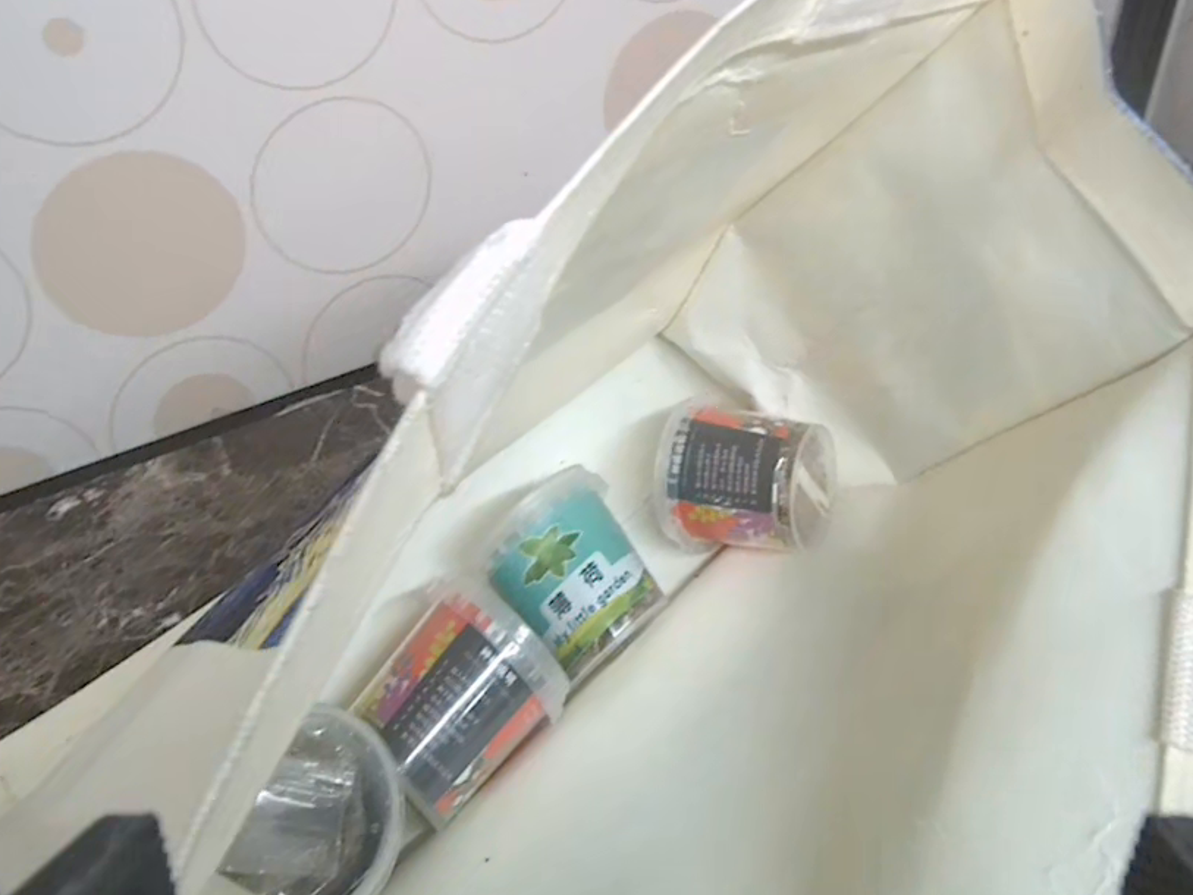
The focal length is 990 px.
To get the orange-and-black jar at pixel (464,707) sliding away from the dark jar at pixel (746,480), which side of it do I hit, left or right, camera view? Answer in JSON. Answer: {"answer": "right"}
Setting something down next to the dark jar at pixel (746,480) but not between the orange-and-black jar at pixel (464,707) and the dark jar at pixel (746,480), which side of the dark jar at pixel (746,480) should it go, right or left? Answer in JSON. Answer: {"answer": "right"}
